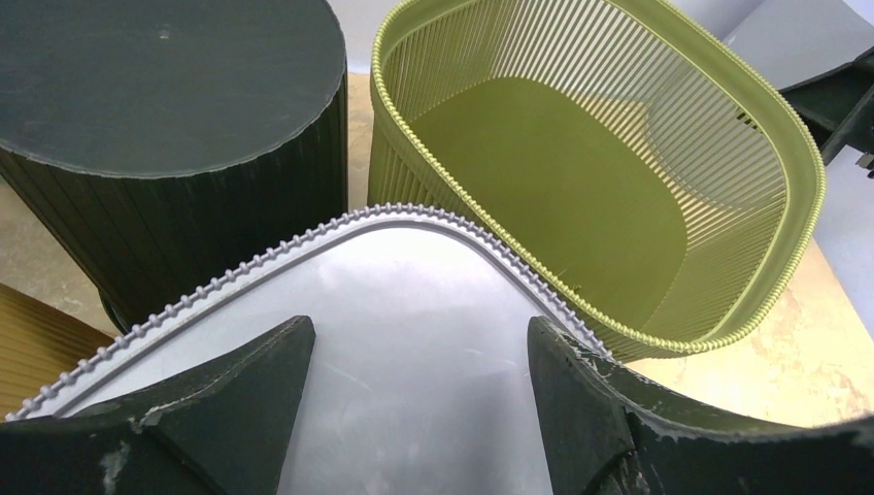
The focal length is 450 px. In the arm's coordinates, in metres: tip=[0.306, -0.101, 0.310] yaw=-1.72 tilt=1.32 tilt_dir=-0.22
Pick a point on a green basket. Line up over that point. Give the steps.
Green basket: pixel (577, 124)
Spot straight below the gripper: (412, 336)
Error right in the picture ≈ 0.167 m
Error up in the picture ≈ 0.240 m
Picture right, in the arm's axes = (cos(yaw), sin(yaw)) = (cos(-1.72), sin(-1.72)) = (-0.149, -0.989)
Picture up, in the arm's axes = (-sin(yaw), cos(yaw)) = (0.989, -0.149)
Move = error right × picture right + error up × picture up = 0.167 × (-0.149, -0.989) + 0.240 × (0.989, -0.149) = (0.212, -0.201) m
New position = tip + move = (0.306, -0.101) + (0.212, -0.201) = (0.518, -0.302) m
Distance to move = √(0.212² + (-0.201)²) = 0.292 m
Lined up to begin with (within 0.02 m)? 0.292 ≥ 0.02, so no
